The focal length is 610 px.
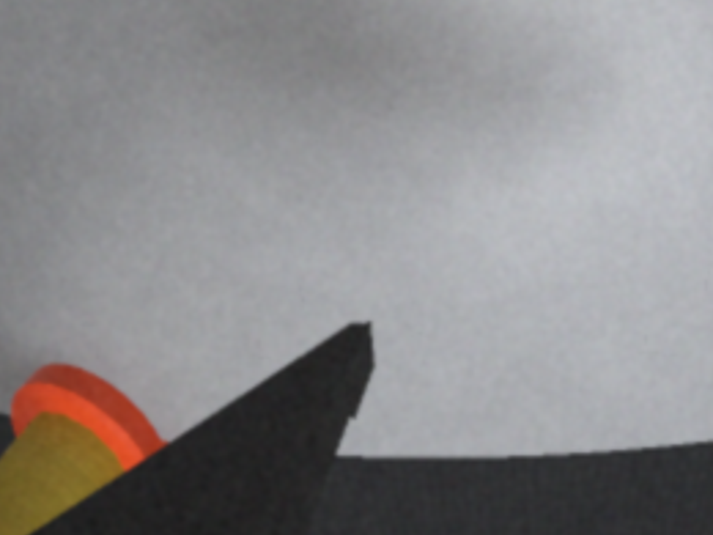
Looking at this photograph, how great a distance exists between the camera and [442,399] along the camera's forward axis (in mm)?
246

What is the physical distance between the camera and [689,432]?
233mm

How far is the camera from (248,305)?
0.800 ft

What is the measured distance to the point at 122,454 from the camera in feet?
0.905

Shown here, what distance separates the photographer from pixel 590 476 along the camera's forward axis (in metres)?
1.039

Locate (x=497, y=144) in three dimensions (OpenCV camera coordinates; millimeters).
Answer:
(46, -41, 194)

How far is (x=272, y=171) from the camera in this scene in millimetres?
215

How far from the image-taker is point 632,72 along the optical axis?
6.83 inches

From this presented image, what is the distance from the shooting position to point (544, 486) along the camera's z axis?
1.070m

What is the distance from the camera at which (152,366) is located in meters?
0.271

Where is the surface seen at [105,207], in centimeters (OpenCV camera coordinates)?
(-10.4, -2.2, 23.8)
